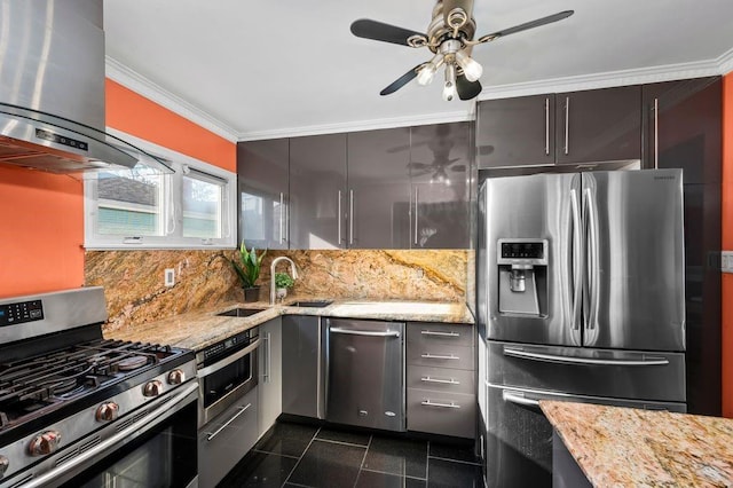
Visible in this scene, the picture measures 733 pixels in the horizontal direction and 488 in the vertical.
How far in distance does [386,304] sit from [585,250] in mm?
1497

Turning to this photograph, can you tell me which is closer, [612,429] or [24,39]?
[612,429]

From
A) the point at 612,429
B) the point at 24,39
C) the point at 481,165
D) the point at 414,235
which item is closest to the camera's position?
the point at 612,429

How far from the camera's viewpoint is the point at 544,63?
1701mm

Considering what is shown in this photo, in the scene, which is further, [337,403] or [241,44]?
[337,403]

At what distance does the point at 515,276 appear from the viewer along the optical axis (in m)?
1.63

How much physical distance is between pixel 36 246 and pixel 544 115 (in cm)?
285

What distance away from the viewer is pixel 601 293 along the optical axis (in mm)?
1511

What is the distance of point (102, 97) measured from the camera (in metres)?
1.28

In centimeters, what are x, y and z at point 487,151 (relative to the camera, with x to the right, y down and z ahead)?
(80, -61, 200)

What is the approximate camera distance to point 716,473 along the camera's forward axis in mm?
621

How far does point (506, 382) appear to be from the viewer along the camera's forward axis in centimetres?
161

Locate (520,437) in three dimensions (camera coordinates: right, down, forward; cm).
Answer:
(80, 100, 157)

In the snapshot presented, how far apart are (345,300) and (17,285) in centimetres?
198

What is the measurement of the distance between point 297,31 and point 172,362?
64.0 inches

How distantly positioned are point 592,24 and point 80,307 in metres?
2.80

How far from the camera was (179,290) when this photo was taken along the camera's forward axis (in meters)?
2.18

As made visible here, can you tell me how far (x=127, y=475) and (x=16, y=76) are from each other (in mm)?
1456

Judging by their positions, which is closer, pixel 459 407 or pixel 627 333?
pixel 627 333

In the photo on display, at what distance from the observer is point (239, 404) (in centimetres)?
186

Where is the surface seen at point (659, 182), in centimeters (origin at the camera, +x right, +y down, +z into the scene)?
(144, -30, 149)

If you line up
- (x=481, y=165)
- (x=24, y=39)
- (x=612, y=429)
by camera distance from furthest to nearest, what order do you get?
(x=481, y=165) → (x=24, y=39) → (x=612, y=429)

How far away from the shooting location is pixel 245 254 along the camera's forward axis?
2.66 meters
